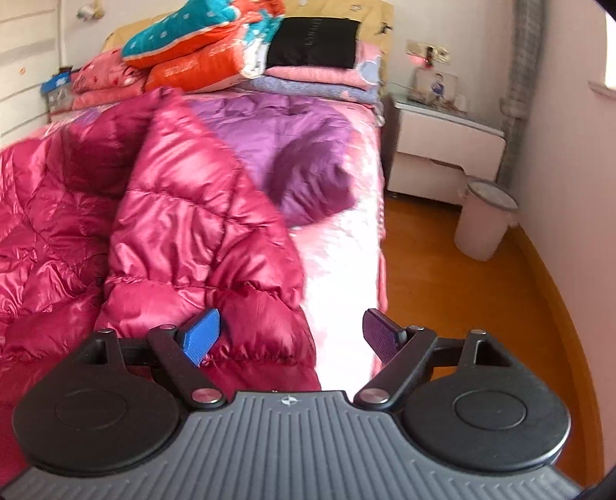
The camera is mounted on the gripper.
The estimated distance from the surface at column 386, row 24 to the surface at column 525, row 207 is 106.4 cm.
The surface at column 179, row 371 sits 6.6 cm from the camera.
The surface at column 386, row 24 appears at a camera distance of 98.5 cm.
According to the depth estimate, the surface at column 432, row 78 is 113.3 cm from the camera.
